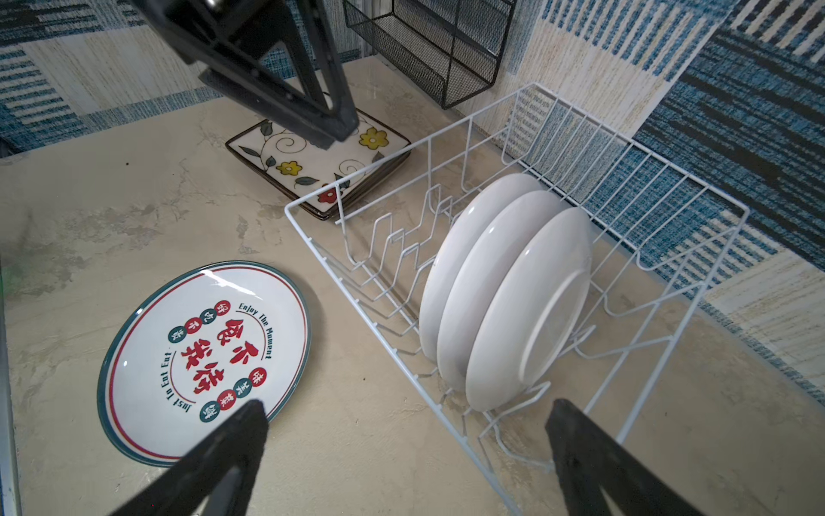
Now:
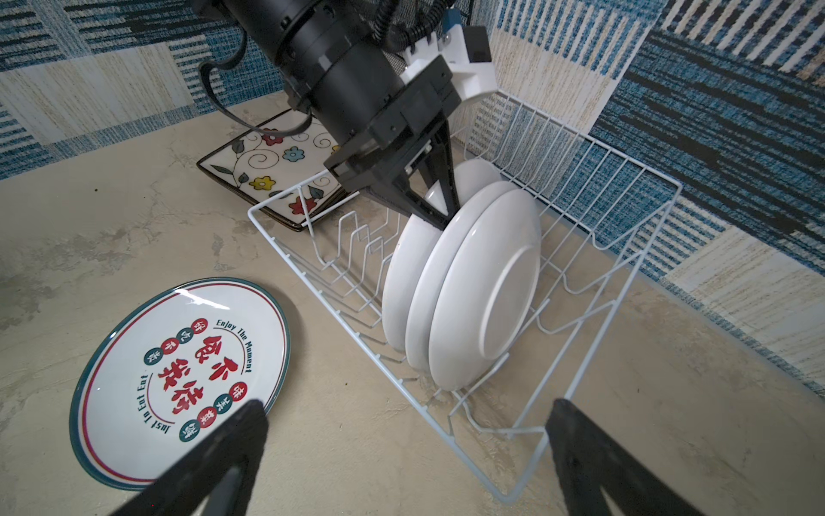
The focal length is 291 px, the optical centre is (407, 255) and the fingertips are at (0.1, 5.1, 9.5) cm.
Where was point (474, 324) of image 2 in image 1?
[516, 345]
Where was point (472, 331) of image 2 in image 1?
[514, 356]
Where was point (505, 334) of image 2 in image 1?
[544, 359]
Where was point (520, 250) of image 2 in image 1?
[573, 274]
